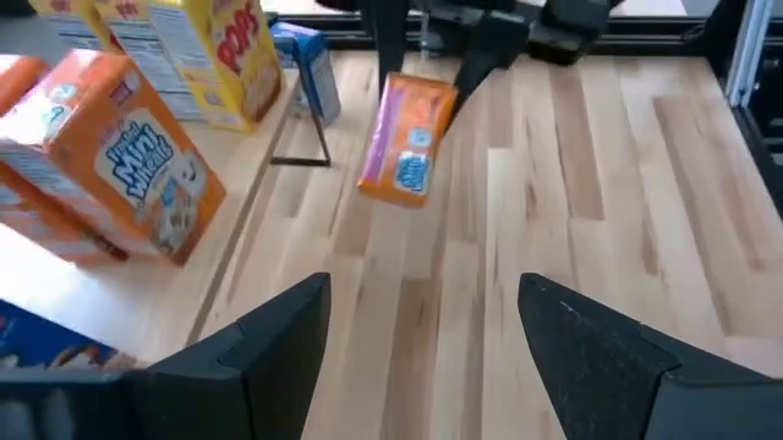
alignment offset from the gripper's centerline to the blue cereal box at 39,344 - Left 0.180 metres / down 0.063 metres.
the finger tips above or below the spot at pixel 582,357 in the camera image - Above.
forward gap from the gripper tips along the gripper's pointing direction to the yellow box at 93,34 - 0.230 metres.
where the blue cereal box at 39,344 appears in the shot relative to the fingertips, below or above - Below.
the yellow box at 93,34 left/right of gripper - Left.
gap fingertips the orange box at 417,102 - 0.145 metres.
